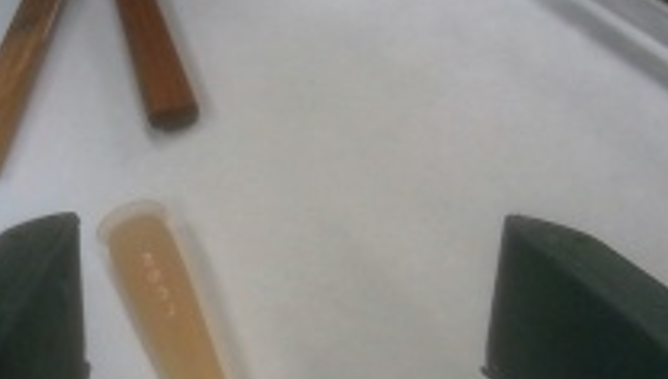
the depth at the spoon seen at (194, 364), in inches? Its depth is about 6.7 inches.
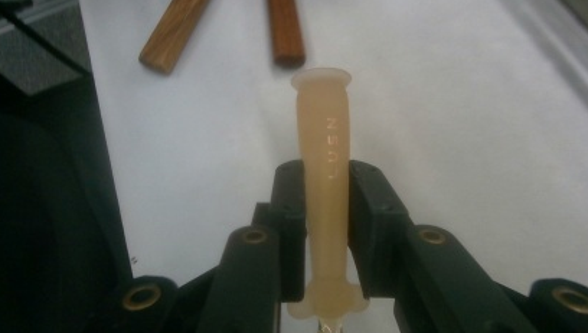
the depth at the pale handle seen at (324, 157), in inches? Its depth is about 3.4 inches.
